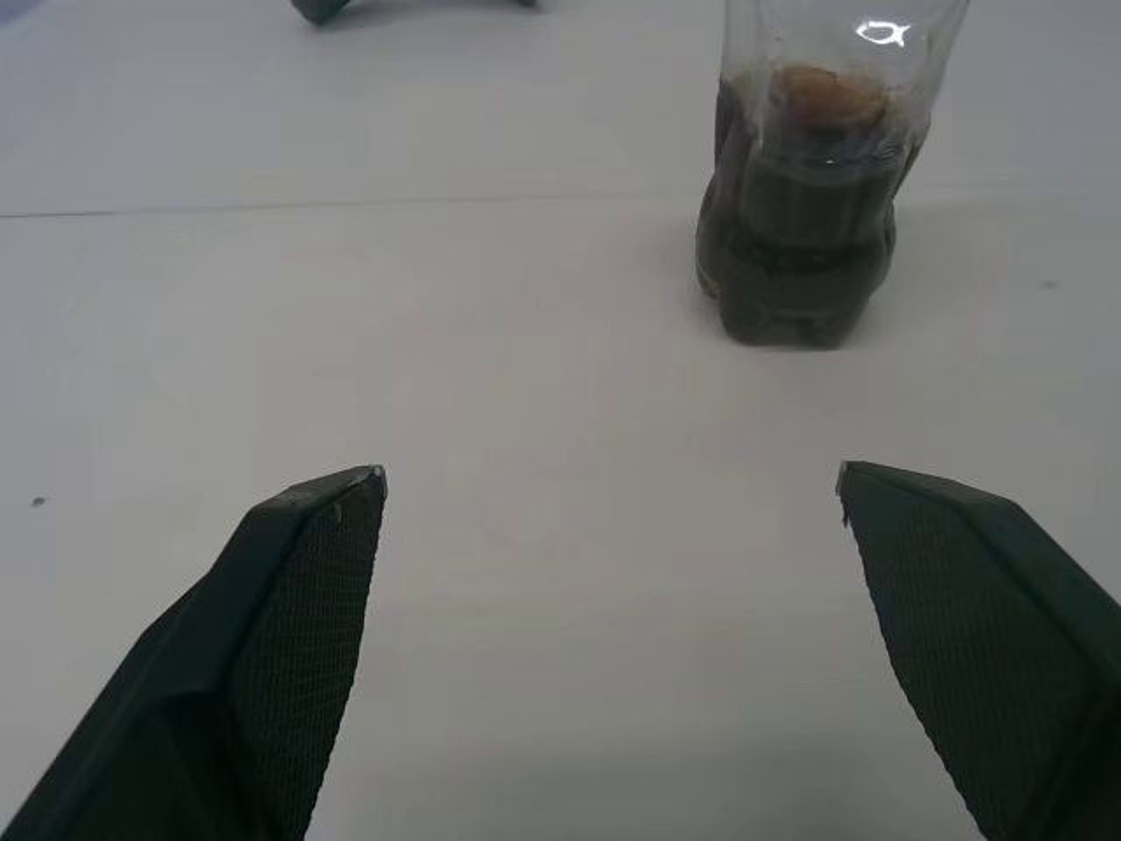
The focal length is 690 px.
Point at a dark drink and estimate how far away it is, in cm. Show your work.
Pixel: (796, 244)
Edges: (715, 153), (906, 177)
Span in the image = √((906 − 715)² + (177 − 153)²) = 193 px
Real span ≈ 5.5 cm
Distance = focal length × real span ÷ span in the image = 690 × 5.5 ÷ 193 = 19.7 cm
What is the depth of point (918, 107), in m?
0.178
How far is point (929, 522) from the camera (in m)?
0.080
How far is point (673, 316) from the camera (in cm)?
25.1
